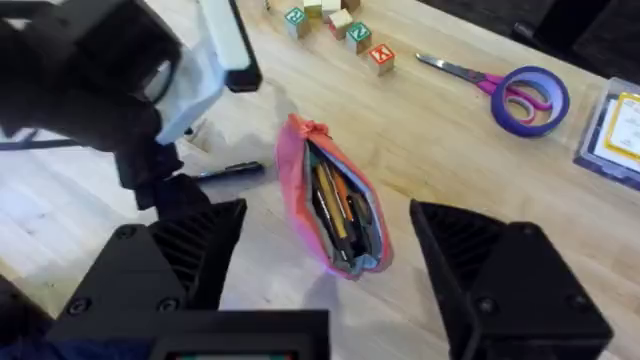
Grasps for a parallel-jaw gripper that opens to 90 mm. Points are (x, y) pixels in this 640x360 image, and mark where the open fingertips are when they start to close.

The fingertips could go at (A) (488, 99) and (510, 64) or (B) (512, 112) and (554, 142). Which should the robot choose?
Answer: B

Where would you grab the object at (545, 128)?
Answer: [[486, 93], [509, 105]]

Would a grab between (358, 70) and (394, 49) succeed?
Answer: Yes

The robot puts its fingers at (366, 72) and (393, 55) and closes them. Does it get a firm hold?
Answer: Yes

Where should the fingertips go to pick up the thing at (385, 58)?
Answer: [[362, 57], [390, 78]]

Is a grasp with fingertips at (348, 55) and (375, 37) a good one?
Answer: Yes

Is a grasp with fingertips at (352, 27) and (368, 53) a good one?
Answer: No

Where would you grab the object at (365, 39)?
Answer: [[343, 52], [374, 34]]

